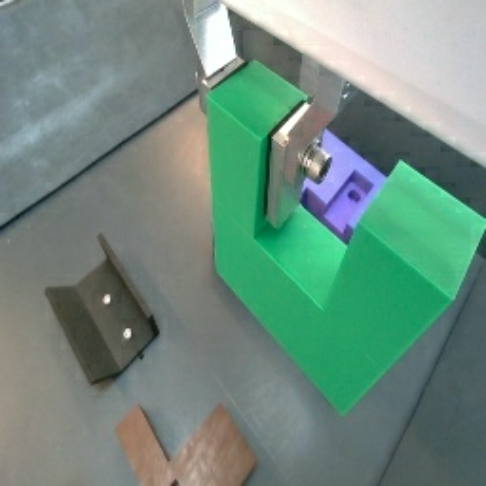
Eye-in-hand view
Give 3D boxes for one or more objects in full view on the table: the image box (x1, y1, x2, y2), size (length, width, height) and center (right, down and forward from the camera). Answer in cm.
- black metal bracket: [46, 234, 159, 383]; [11.9, 8.7, 4.8]; [-17.9, 6.5, 37.1] cm

